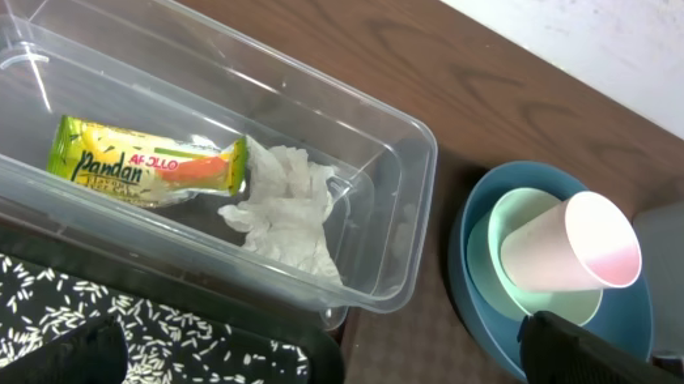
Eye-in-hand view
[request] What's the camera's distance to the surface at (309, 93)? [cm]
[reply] approx. 28.7 centimeters
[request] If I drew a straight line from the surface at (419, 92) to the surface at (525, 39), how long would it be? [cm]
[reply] approx. 20.2 centimeters
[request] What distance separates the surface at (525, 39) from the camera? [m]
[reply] approx. 0.551 meters
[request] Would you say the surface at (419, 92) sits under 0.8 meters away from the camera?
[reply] yes
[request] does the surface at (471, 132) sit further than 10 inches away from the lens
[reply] yes
